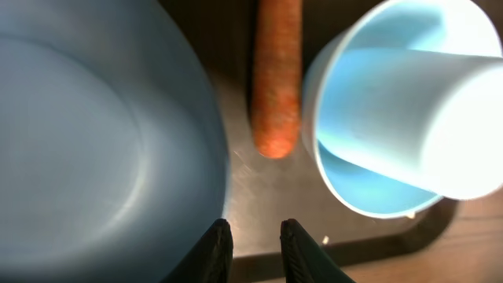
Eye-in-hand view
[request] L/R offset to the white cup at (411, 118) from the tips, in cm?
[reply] Right 6.4 cm.
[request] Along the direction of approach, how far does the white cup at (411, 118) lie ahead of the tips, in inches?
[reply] 1.0 in.
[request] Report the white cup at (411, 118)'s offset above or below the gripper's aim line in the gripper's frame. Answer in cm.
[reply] Up 3.6 cm.
